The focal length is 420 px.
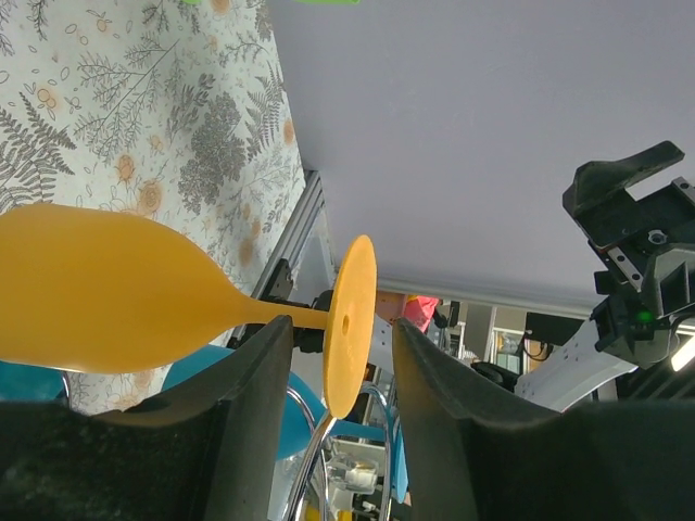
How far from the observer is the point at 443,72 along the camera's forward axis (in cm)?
62.4

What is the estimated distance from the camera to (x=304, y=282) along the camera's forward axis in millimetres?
832

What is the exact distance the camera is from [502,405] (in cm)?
7.1

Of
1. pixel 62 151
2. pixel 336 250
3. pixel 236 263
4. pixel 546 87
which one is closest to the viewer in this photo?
pixel 62 151

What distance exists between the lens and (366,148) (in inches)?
29.89

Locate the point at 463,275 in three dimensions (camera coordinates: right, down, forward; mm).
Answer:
(252, 20, 947)

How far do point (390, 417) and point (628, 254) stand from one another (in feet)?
0.89

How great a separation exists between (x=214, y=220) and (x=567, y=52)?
51.4 cm

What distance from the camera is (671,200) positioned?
36.7 cm

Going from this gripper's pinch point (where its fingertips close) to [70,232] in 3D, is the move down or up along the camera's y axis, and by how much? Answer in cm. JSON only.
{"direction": "up", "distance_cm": 3.3}

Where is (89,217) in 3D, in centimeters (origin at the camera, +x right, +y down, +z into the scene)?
(-12.2, -2.3, 19.5)

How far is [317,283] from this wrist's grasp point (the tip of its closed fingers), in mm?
765

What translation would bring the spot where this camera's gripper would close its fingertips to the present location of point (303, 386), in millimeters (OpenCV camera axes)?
(-31, 70, 160)

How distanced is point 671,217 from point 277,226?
1.660 ft

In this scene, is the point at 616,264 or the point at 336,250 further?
the point at 336,250

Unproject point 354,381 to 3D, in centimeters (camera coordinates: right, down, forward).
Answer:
(0.2, 5.1, 18.6)

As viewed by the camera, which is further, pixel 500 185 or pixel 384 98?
pixel 500 185

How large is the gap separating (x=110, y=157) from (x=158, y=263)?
0.21 meters

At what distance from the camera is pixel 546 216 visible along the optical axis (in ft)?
2.53

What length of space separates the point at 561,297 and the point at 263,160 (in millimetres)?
706

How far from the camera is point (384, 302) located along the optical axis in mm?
1023

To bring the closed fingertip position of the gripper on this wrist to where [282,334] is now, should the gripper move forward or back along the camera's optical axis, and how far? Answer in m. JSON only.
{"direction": "back", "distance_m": 0.027}

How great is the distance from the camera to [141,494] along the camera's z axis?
0.05 meters

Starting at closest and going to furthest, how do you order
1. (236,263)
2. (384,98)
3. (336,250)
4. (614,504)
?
(614,504), (236,263), (384,98), (336,250)

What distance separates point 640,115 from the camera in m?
0.60

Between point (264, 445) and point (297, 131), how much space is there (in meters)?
0.73

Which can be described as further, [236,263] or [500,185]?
[500,185]
